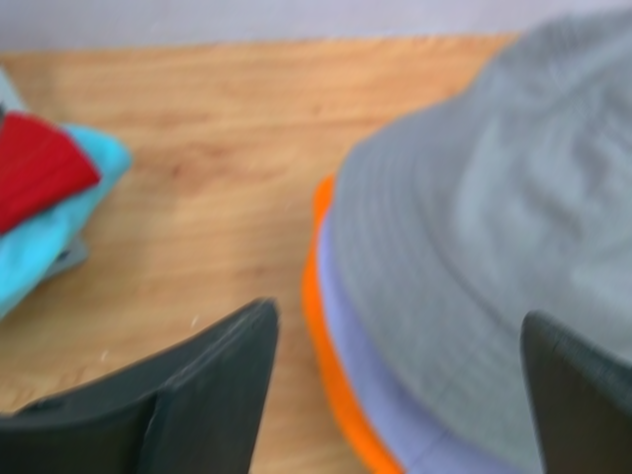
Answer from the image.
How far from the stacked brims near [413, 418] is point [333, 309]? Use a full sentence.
The vector from point [333, 309] to the stacked brims near [413, 418] has a length of 6.4 centimeters.

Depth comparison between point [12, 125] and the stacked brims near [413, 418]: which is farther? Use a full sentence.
Of point [12, 125] and the stacked brims near [413, 418], the one with the larger depth is point [12, 125].

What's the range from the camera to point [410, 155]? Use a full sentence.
Point [410, 155] is at a depth of 25.8 centimeters.

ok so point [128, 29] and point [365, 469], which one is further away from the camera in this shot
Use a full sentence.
As for point [128, 29] and point [365, 469], the farther away is point [128, 29].

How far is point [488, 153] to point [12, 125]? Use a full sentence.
The segment joining point [488, 153] and point [12, 125] has a length of 30.9 centimeters.

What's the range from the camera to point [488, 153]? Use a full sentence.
The estimated depth of point [488, 153] from the camera is 20.5 centimeters.

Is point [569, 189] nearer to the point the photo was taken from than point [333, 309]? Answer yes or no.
yes

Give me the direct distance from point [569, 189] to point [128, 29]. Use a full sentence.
The distance separating point [569, 189] and point [128, 29] is roughly 47.5 centimeters.

